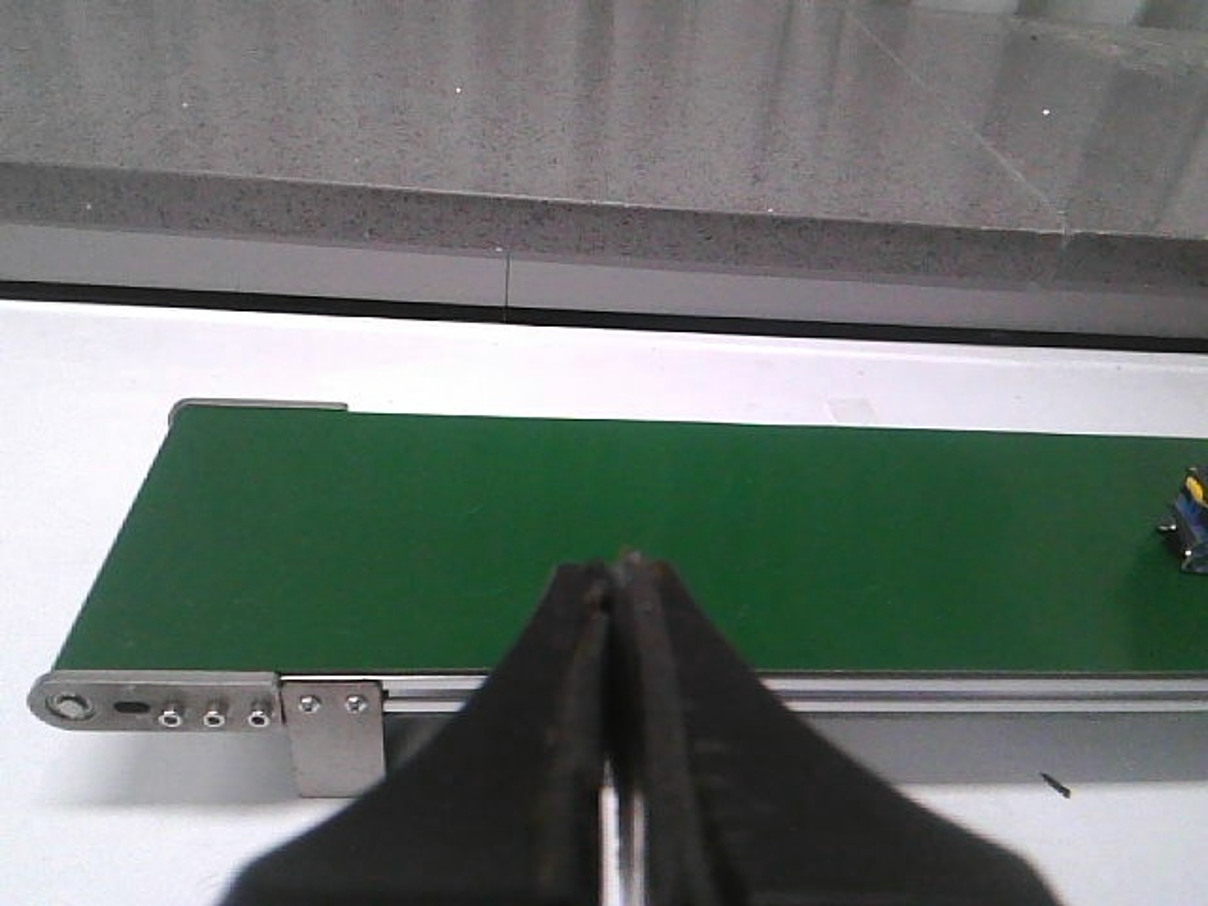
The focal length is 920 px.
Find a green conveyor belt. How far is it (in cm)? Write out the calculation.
Pixel: (295, 538)
Endpoints: (119, 537), (1160, 546)
Size in pixels = sqrt((1160 - 119)^2 + (546 - 537)^2) = 1041 px
Real size: about 43.9 cm
Depth = focal length * real size / size in pixels = 920 * 43.9 / 1041 = 38.8 cm
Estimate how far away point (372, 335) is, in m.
0.616
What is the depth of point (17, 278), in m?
0.610
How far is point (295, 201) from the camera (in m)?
0.579
